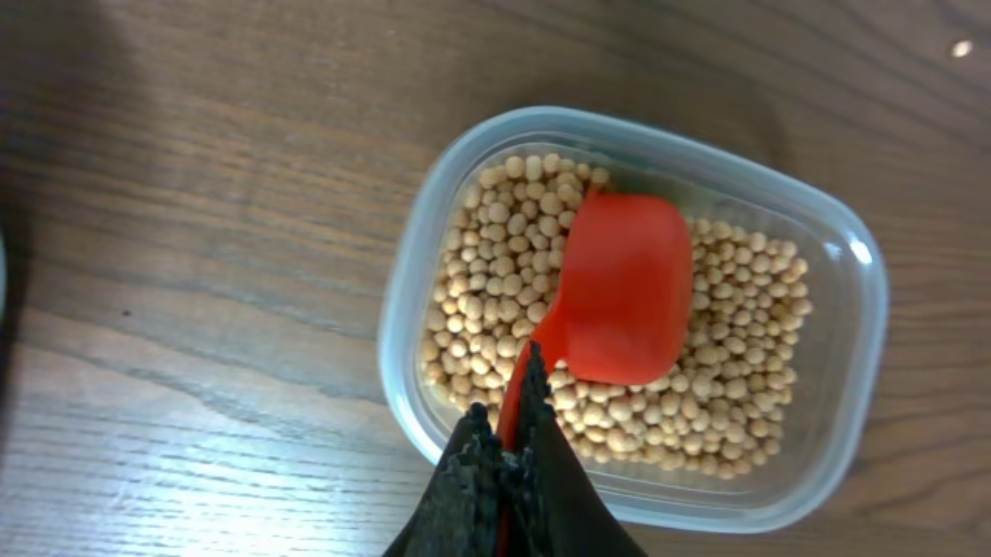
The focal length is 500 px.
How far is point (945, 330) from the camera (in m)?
0.262
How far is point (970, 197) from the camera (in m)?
0.262
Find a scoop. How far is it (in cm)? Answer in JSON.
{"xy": [613, 325], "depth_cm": 14.5}
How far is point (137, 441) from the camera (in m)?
0.196
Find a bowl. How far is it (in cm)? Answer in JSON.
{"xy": [720, 187], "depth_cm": 16.5}
